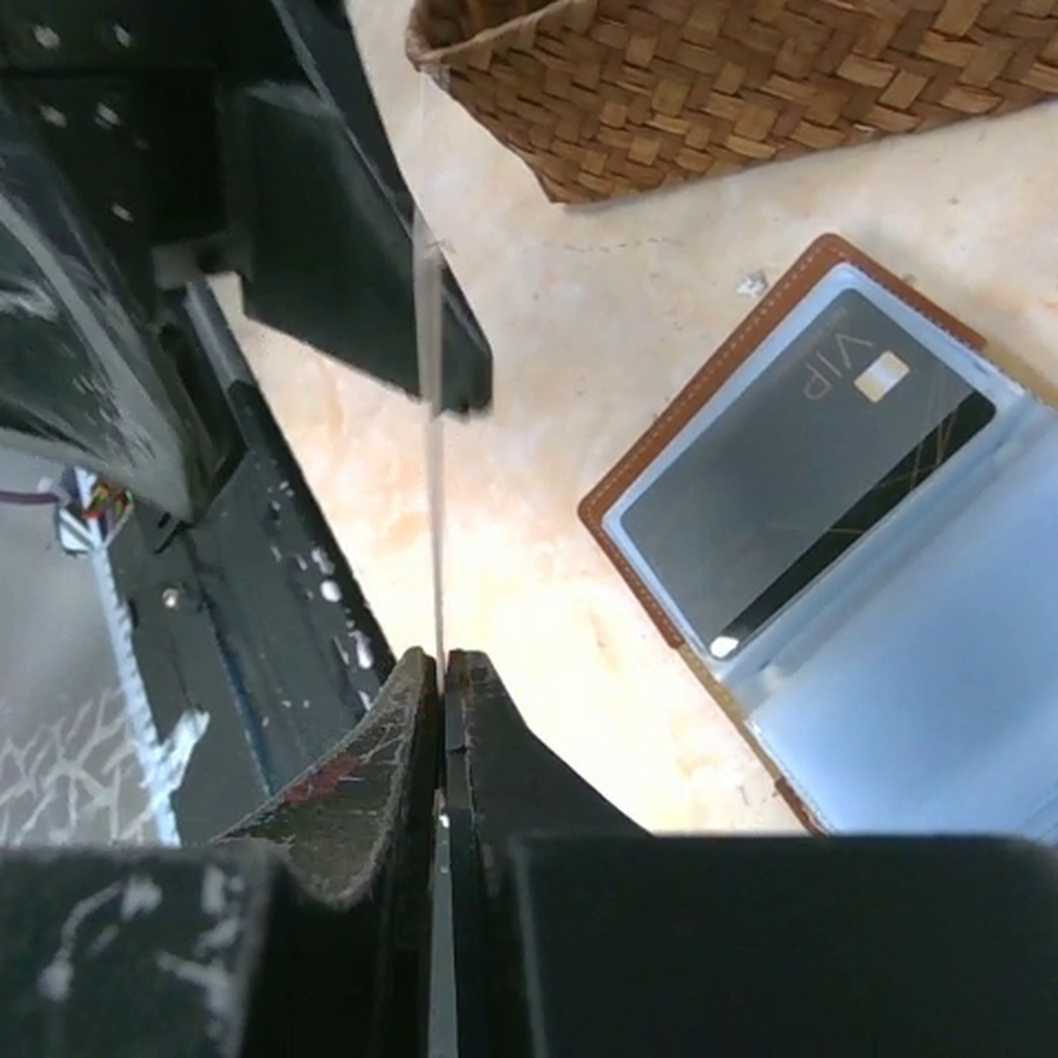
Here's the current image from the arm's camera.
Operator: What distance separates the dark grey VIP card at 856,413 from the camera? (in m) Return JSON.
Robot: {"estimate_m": 0.23}
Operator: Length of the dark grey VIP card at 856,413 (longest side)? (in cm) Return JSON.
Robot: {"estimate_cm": 9}
